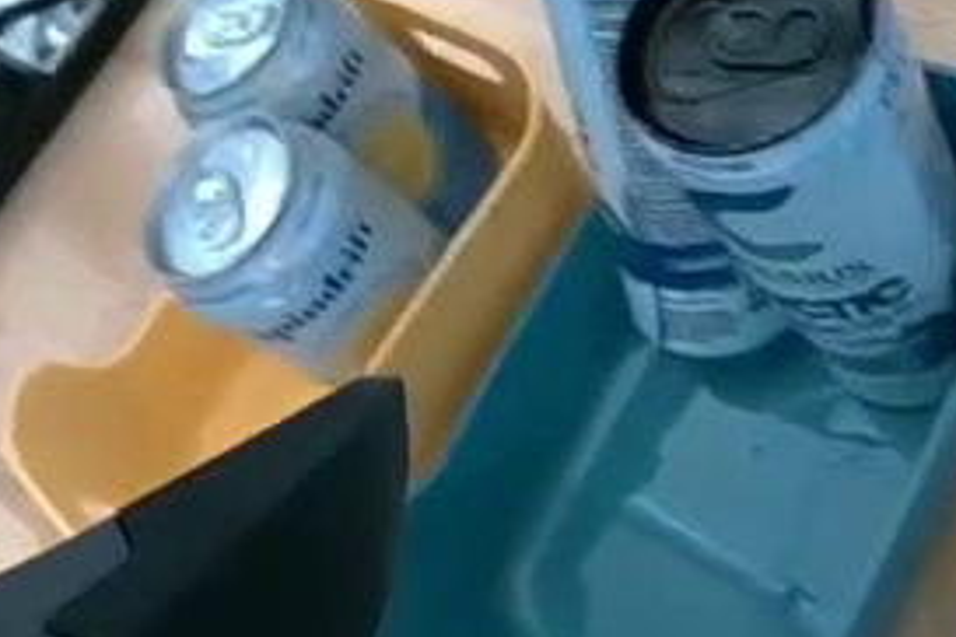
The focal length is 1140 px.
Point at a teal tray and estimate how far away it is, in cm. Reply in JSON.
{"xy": [674, 516], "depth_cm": 35.1}
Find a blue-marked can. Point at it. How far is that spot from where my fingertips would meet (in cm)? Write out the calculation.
Where the fingertips would meet: at (730, 415), depth: about 10.9 cm
Blue-marked can: at (768, 71), depth: about 21.8 cm
Ahead = object depth - fingertip depth = 21.8 - 10.9 = 10.9 cm
Right of the fingertips: about 1.8 cm
Down from the fingertips: about -4.7 cm
Distance = sqrt(ahead^2 + right^2 + down^2) = sqrt(10.9^2 + 1.8^2 + (-4.7)^2) = 12.0 cm
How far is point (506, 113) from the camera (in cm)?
42.1
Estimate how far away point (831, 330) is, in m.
0.278
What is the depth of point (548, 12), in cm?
28.4
